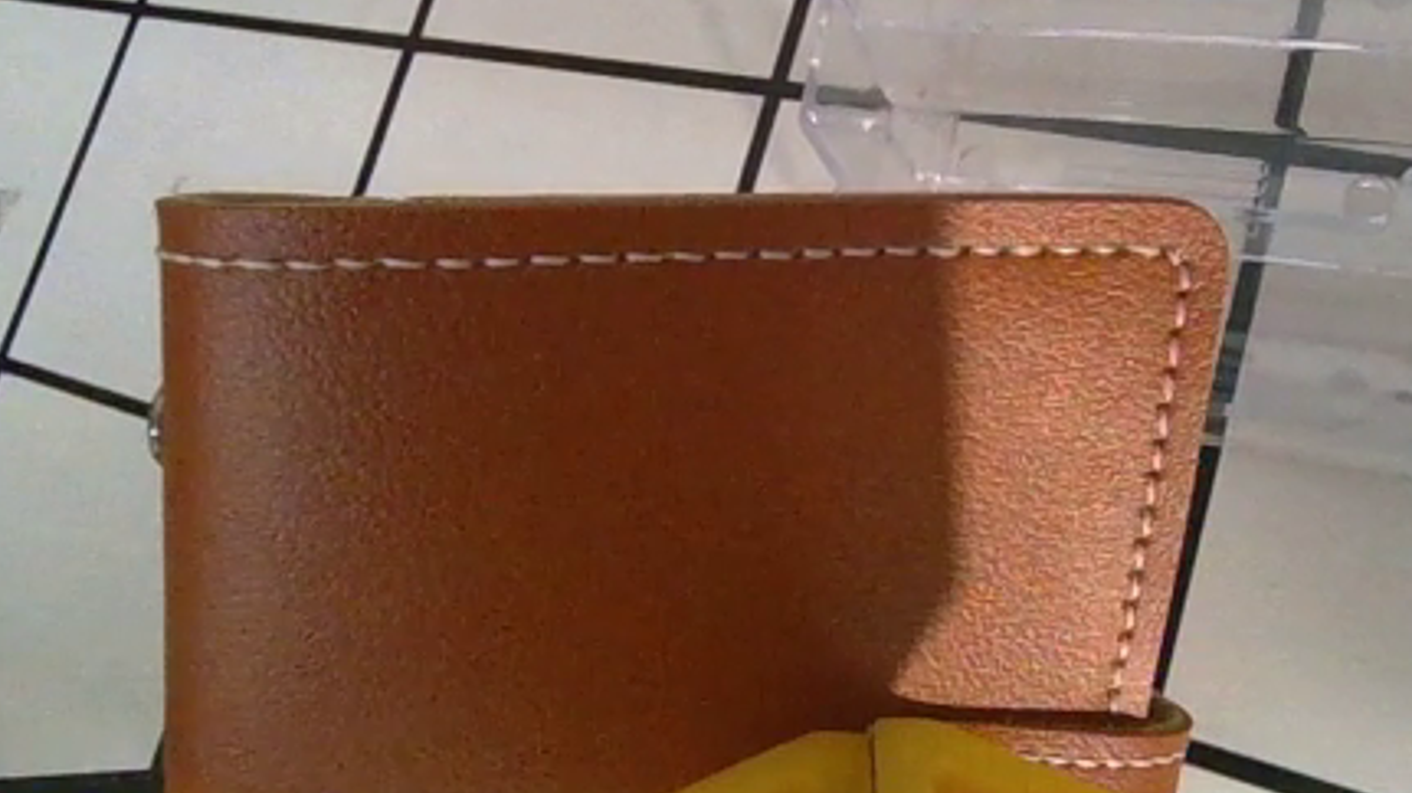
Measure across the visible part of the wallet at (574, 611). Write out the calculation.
Real size ≈ 6.9 cm
Edge pixels: (168, 611), (1167, 611)
Apparent size = 1167 − 168 = 999 px
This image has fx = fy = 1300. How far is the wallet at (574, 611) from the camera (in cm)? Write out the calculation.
Depth = focal length × real size ÷ apparent size = 1300 × 6.9 ÷ 999 = 9.0 cm
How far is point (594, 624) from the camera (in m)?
0.087
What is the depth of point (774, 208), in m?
0.084
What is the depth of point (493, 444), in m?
0.084
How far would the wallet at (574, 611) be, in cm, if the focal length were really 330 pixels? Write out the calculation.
Depth = focal length × real size ÷ apparent size = 330 × 6.9 ÷ 999 = 2.3 cm
